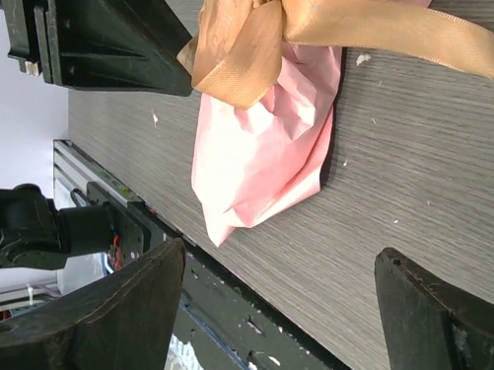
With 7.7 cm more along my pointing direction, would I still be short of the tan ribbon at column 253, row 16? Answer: yes
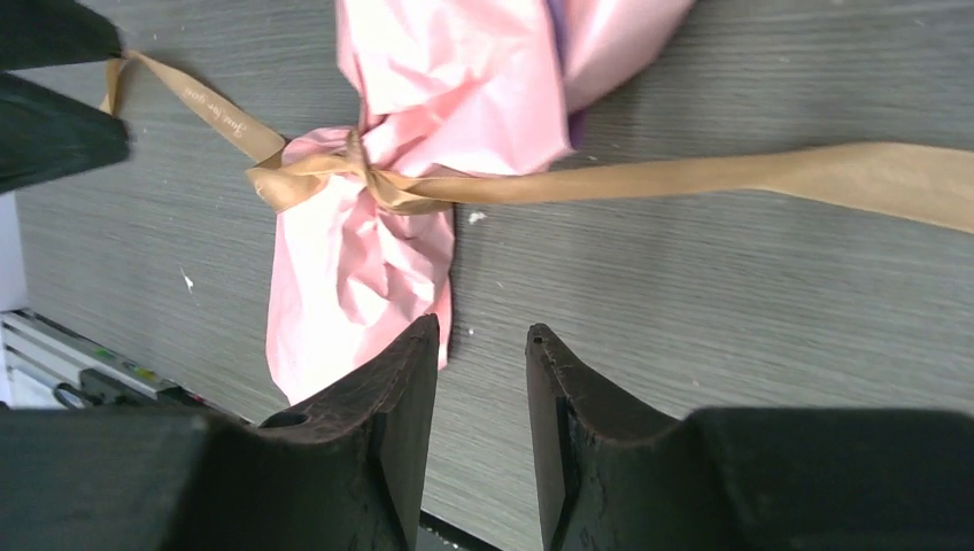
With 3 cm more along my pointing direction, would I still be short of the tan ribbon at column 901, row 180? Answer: yes
